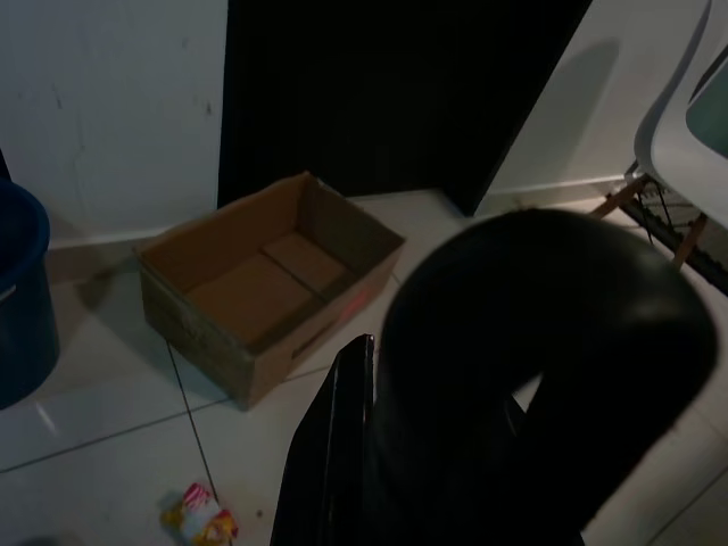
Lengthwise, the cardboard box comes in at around 48.1 centimetres.
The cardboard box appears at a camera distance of 113.8 centimetres.
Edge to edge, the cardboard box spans 33.5 centimetres.
